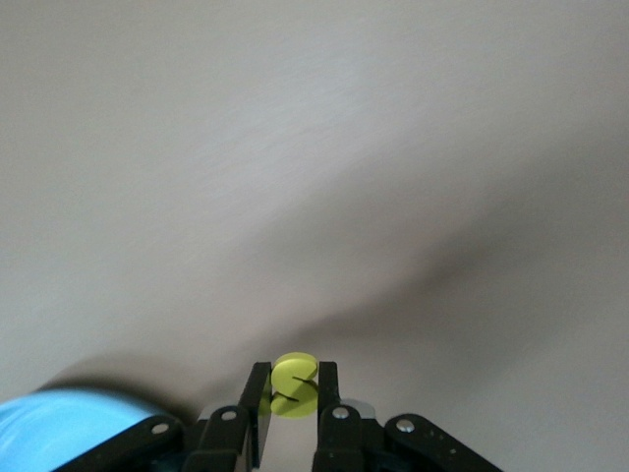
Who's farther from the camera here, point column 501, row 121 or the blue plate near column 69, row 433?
The blue plate near column 69, row 433.

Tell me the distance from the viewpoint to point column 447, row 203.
20.5 cm.

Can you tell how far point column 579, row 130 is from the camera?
19.3 cm.

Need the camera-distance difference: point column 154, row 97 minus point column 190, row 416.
-3.1 cm.

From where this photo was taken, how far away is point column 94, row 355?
23.9 cm.

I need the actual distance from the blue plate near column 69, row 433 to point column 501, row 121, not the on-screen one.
31.9 cm.

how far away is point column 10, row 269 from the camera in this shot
23.4 cm.

